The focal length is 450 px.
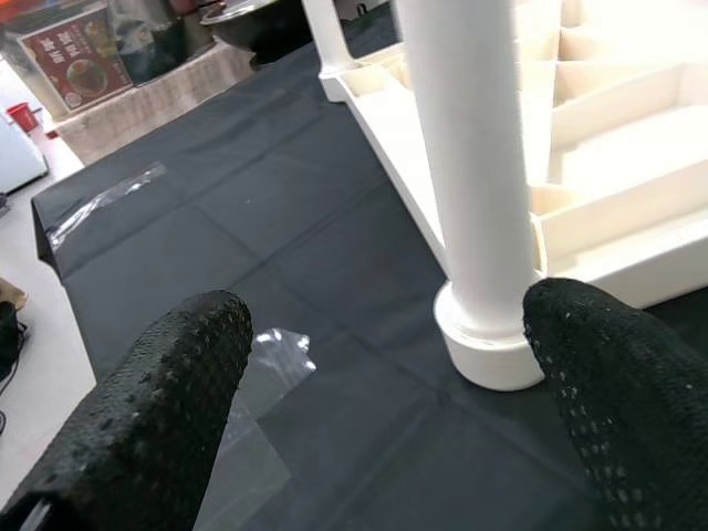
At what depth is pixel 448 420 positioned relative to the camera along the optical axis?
8.09 inches

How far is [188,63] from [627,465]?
1.392 metres

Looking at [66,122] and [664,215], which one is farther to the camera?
[66,122]

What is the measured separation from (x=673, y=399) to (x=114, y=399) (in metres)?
0.075

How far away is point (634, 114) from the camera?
0.305m

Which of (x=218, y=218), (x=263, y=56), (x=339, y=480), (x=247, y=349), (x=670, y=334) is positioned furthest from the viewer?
(x=263, y=56)

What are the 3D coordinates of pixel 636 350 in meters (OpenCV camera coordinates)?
(0.041, 0.013, 0.068)

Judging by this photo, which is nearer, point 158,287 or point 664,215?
point 664,215

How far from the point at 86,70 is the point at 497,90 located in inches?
52.36

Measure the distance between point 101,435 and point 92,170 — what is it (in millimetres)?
761

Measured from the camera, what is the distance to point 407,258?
30.1cm

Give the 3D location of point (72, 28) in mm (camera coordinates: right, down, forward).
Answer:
(-705, -574, 1100)

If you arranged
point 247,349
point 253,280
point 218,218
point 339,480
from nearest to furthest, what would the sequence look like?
point 247,349, point 339,480, point 253,280, point 218,218

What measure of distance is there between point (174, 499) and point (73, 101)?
1382 millimetres

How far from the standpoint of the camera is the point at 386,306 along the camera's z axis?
0.896 feet

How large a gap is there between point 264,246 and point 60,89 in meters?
1.110

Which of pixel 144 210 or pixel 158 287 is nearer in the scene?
pixel 158 287

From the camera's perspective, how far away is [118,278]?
40.9 centimetres

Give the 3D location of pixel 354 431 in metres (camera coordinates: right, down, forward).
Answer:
(-0.003, 0.081, 0.217)

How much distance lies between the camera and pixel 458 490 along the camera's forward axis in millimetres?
182

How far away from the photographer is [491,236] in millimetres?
163

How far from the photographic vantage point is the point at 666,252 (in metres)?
0.190

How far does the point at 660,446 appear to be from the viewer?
0.203 feet
